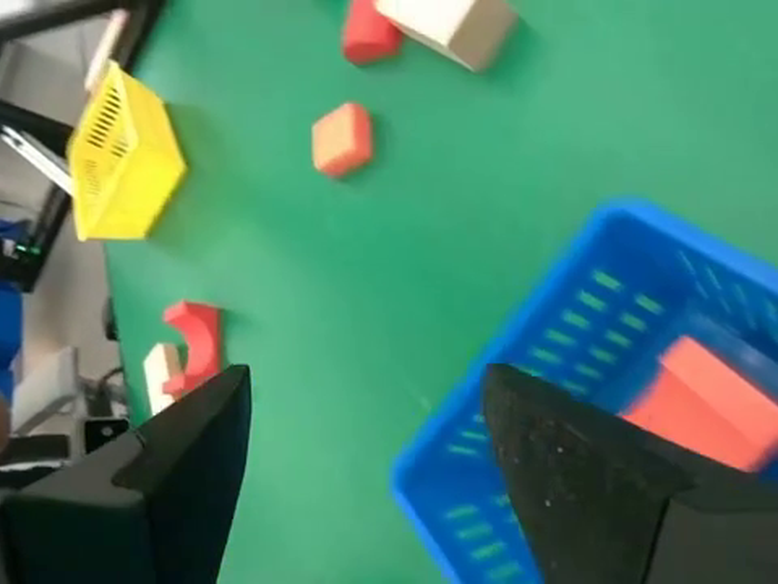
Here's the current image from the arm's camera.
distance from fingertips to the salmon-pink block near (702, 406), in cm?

9.1 centimeters.

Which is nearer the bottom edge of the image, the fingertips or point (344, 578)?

Point (344, 578).

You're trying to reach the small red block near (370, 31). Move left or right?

Right.

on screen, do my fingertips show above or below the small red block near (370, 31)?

Below.

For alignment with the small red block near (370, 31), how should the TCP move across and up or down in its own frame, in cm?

1.9 centimeters to the right; 8.9 centimeters up.

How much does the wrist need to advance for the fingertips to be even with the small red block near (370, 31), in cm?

21.4 centimeters.

